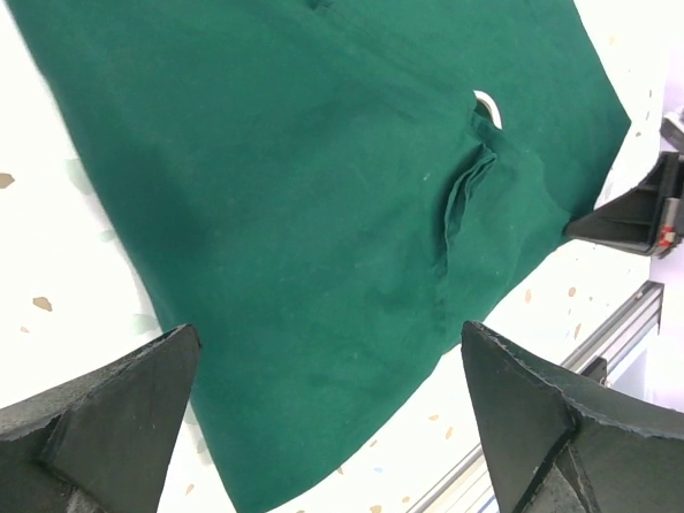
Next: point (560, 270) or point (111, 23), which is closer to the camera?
point (111, 23)
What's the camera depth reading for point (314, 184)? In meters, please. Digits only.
0.231
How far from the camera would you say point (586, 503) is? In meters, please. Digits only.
0.072
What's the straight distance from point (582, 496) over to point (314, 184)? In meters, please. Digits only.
0.184
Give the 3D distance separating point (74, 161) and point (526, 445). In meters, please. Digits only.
0.218
